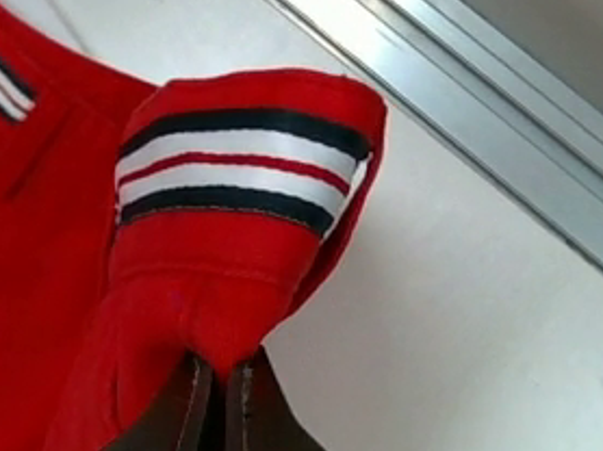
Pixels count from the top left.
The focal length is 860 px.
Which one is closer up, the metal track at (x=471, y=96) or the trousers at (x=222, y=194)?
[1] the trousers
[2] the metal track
1

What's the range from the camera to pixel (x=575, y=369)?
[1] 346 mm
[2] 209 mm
1

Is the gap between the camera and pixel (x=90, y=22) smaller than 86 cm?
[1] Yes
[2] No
1

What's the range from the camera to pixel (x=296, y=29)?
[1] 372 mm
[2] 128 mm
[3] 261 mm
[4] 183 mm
1

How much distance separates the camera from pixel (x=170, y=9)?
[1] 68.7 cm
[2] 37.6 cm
2

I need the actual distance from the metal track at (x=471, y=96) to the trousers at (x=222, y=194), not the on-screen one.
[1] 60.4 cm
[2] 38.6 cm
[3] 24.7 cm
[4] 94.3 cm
3

